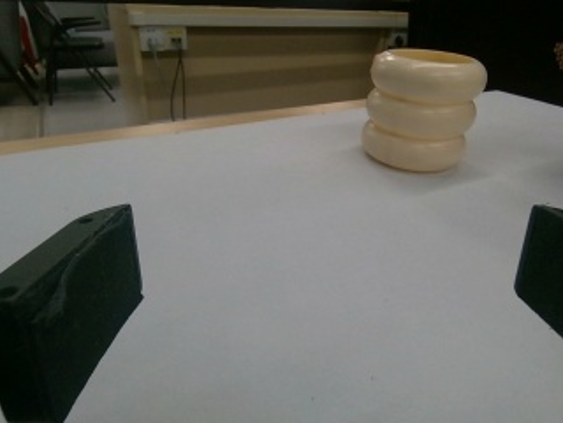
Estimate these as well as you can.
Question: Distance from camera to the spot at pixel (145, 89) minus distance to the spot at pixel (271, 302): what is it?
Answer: 1.289 m.

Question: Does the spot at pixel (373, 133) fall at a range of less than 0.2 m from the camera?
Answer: No.

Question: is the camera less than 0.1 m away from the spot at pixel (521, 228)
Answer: No.

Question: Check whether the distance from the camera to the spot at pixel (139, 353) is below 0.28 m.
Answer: Yes.

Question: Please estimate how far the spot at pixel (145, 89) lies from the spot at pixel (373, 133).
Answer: 1.344 m.

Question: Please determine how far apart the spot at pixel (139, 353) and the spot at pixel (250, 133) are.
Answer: 0.310 m.

